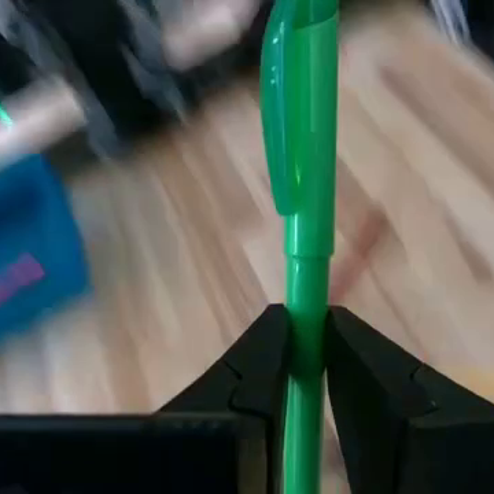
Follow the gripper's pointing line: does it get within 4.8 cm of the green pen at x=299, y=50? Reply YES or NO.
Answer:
NO.
